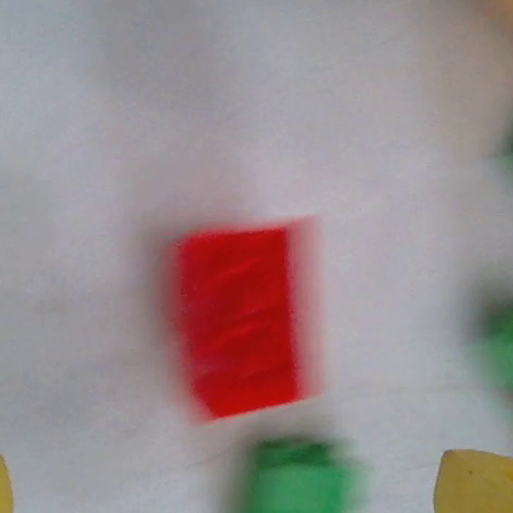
How far is the red brick from where the picture was taken? (Unit: inches) A rough figure will do. Format: JSON

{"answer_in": 6}

